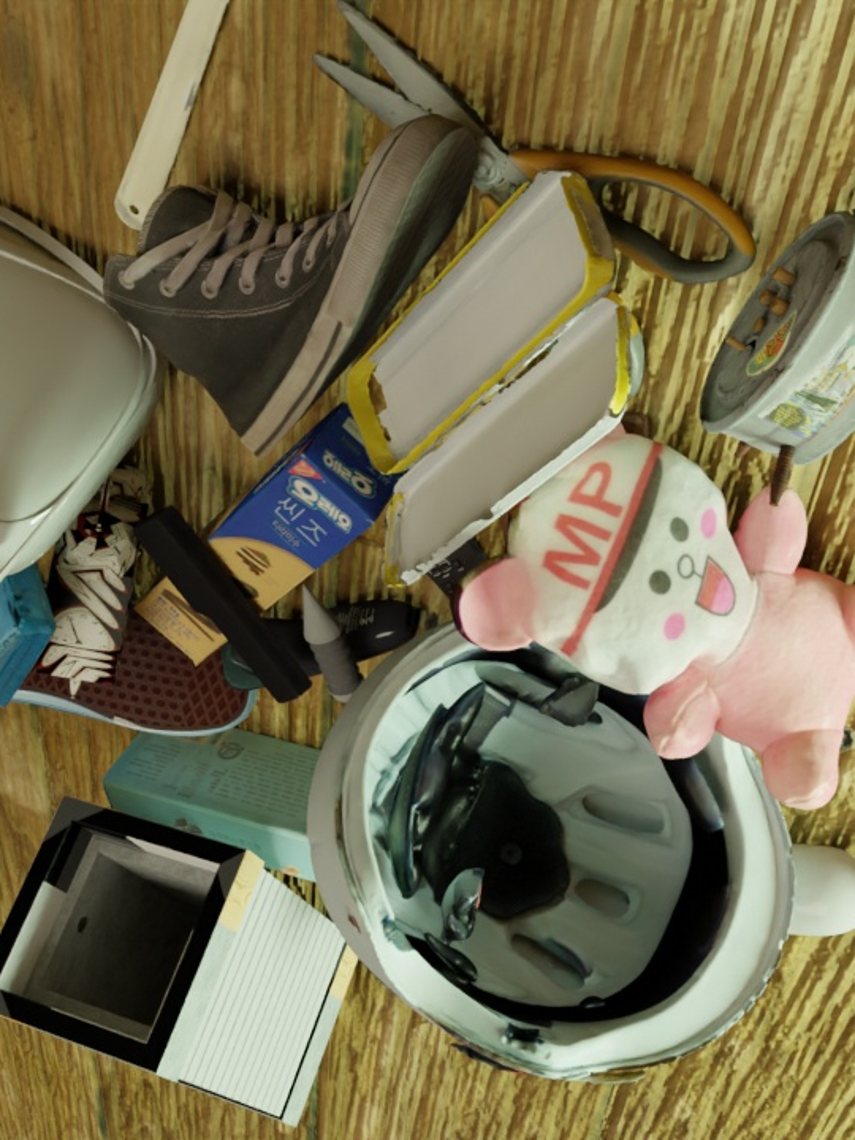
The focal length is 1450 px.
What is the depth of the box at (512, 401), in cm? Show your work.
Edge pixels: (572, 172), (405, 581)
Real size ≈ 20.7 cm
Size in the image = √((572 - 405)² + (581 - 172)²) = 442 px
Distance = focal length · real size / size in the image = 1450 · 20.7 / 442 = 67.9 cm
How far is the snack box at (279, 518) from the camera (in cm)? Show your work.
Edge pixels: (170, 642), (366, 453)
Real size ≈ 15.9 cm
Size in the image = √((366 - 170)² + (642 - 453)²) = 272 px
Distance = focal length · real size / size in the image = 1450 · 15.9 / 272 = 84.8 cm
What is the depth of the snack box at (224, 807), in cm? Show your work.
Edge pixels: (103, 776), (310, 847)
Real size ≈ 15.0 cm
Size in the image = √((310 - 103)² + (847 - 776)²) = 219 px
Distance = focal length · real size / size in the image = 1450 · 15.0 / 219 = 99.3 cm
